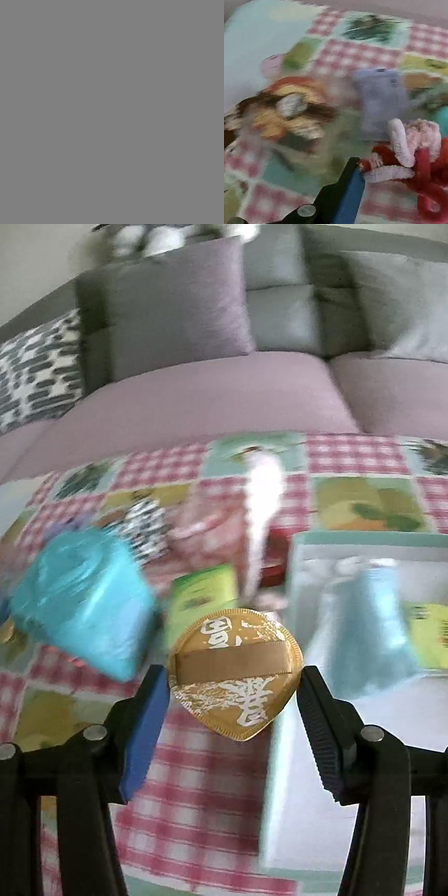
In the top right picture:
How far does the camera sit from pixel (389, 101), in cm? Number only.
29.5
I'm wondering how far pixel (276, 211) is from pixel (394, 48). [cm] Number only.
28.5
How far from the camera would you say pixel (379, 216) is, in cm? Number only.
23.5
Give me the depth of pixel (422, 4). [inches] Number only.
17.9
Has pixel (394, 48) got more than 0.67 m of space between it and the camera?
No
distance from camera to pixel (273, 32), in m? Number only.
0.427
